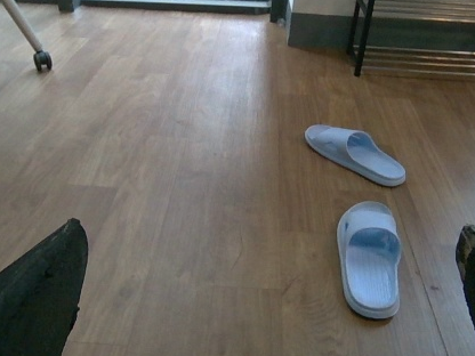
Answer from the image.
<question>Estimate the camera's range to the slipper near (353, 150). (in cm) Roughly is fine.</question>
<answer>97 centimeters</answer>
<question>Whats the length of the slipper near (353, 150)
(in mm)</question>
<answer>226 millimeters</answer>
